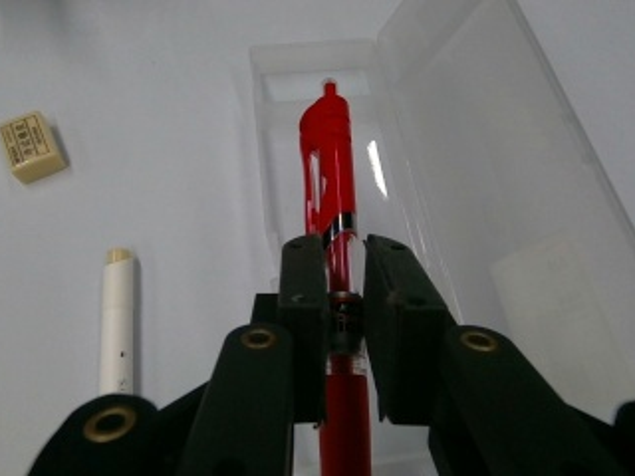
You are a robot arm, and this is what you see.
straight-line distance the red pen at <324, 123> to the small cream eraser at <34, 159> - 169 mm
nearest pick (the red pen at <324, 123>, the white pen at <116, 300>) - The red pen
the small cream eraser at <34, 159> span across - 23 mm
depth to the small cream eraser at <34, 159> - 212 mm
